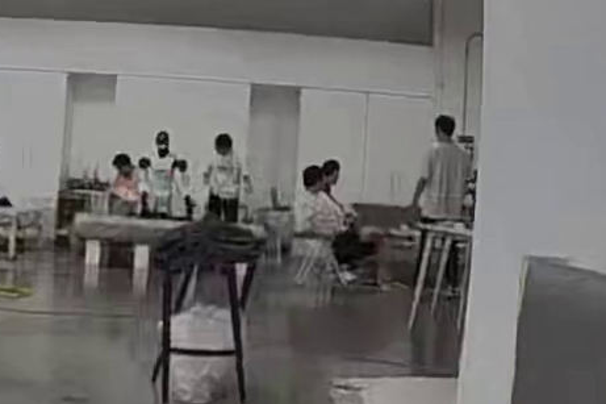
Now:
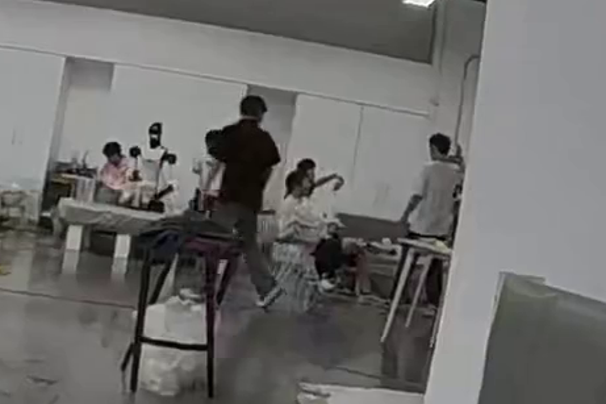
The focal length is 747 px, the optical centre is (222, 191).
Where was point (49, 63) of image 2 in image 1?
[51, 81]
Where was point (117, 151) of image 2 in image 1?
[127, 163]
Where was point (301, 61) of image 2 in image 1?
[302, 55]
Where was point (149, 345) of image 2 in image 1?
[177, 355]
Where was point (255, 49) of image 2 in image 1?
[255, 47]
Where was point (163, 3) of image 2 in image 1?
[160, 10]
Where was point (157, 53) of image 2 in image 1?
[158, 60]
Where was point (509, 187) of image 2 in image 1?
[524, 168]
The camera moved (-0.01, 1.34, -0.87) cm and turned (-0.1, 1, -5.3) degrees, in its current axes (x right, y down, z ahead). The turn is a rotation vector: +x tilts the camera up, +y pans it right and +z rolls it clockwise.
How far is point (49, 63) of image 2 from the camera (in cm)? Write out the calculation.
Same point in image 1: (51, 81)
Lens distortion: small
With the camera's turn undone = (51, 81) rotated by (0.1, -1, 5.3) degrees = (48, 63)
Disparity in x = 48 − 49 = -1 px, too small to triangulate
Estimated depth ≈ 825.2 cm
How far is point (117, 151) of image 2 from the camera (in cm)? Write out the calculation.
Same point in image 1: (127, 163)
Lens distortion: small
With the camera's turn undone = (127, 163) rotated by (0.1, -1, 5.3) degrees = (117, 152)
Disparity in y = 152 − 151 = 1 px, too small to triangulate
Estimated depth ≈ 816.5 cm
